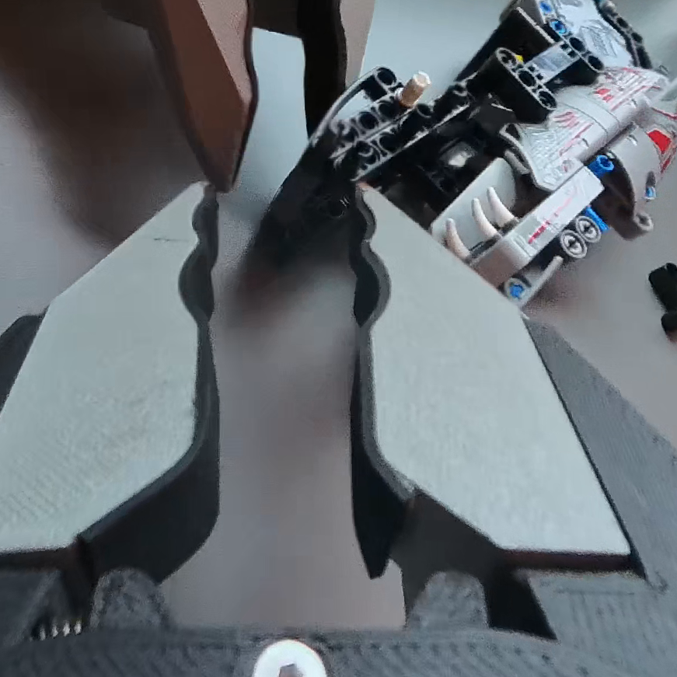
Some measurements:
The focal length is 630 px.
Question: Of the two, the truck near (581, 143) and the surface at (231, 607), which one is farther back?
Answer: truck near (581, 143)

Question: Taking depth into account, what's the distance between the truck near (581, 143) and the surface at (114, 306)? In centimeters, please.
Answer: 14.1

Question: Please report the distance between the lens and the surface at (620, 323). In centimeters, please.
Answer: 23.6

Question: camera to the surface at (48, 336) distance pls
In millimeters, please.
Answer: 87

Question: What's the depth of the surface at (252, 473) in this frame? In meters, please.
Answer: 0.165

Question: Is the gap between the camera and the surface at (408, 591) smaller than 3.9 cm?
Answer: no

